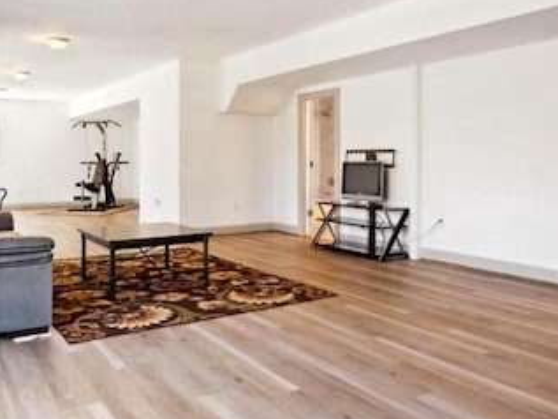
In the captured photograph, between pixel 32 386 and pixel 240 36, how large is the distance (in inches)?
182

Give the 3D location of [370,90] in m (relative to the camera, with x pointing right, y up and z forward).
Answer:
(1.14, 1.50, 6.88)

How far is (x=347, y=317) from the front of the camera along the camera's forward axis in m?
4.01

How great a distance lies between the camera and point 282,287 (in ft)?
16.0

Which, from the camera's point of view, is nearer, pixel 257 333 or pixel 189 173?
pixel 257 333

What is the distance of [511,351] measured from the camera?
337 cm

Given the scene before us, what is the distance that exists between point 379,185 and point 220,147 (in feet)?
8.47

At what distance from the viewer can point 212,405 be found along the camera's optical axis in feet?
8.48

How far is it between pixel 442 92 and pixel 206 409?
15.0ft

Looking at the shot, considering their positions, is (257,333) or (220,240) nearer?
(257,333)

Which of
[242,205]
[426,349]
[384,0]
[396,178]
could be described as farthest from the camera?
[242,205]

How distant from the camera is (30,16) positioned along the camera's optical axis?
17.6 feet

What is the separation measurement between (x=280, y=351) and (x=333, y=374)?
1.42 feet

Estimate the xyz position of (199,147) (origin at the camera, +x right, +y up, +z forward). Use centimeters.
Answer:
(-116, 92, 786)

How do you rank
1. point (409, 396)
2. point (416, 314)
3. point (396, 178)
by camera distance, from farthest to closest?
point (396, 178), point (416, 314), point (409, 396)

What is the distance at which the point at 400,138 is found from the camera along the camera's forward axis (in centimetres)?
655

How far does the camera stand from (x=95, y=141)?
44.1 ft

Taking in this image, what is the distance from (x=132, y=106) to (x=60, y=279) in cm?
572

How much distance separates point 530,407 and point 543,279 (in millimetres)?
2931

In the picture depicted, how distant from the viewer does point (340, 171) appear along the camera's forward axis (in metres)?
7.28

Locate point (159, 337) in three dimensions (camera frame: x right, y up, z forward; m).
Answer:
(-0.77, -0.80, 3.52)

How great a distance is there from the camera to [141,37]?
627 centimetres

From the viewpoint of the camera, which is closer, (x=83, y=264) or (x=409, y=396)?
(x=409, y=396)
